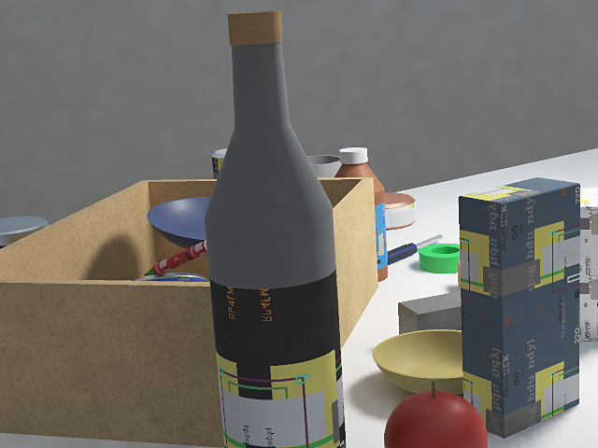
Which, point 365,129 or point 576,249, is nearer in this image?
point 576,249

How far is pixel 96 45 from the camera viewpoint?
13.466 ft

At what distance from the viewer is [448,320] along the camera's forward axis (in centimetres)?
82.9

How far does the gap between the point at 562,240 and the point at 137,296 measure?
299 millimetres

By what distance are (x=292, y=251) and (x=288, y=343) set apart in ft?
0.175

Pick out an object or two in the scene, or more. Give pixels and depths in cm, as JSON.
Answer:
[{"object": "pen", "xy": [178, 259], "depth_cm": 83.5}, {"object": "screwdriver", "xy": [408, 249], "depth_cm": 112.3}]

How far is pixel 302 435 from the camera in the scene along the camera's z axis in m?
0.558

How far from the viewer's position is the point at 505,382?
655mm

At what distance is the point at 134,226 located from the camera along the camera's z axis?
1.019 metres

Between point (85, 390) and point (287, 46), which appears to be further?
point (287, 46)

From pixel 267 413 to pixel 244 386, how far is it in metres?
0.020

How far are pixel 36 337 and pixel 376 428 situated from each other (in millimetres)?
256

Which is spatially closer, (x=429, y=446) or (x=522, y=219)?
(x=429, y=446)

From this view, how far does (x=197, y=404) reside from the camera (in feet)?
2.217

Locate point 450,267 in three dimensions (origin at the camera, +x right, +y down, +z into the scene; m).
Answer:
(0.167, 0.048, 1.052)

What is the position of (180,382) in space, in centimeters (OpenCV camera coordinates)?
(-8.3, 11.2, 67.5)

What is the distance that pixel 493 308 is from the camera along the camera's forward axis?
0.648 meters

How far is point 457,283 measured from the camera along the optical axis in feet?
3.343
